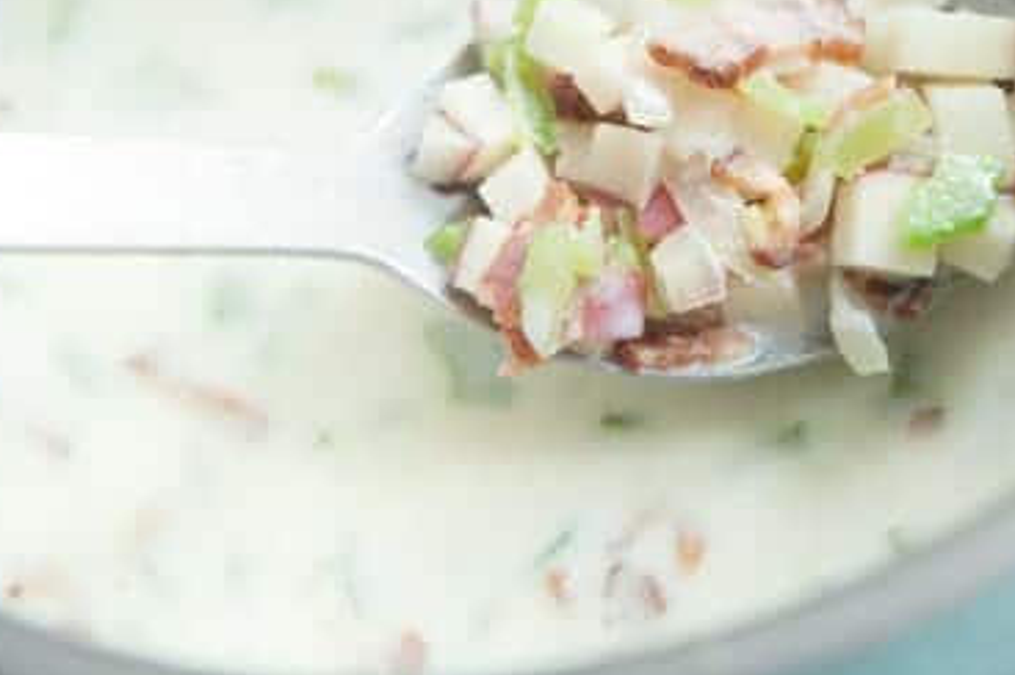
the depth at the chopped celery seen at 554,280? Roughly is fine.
~39 centimetres.

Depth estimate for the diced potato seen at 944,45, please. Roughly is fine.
~40 centimetres.

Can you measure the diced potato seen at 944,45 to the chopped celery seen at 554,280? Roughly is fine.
~5 centimetres.

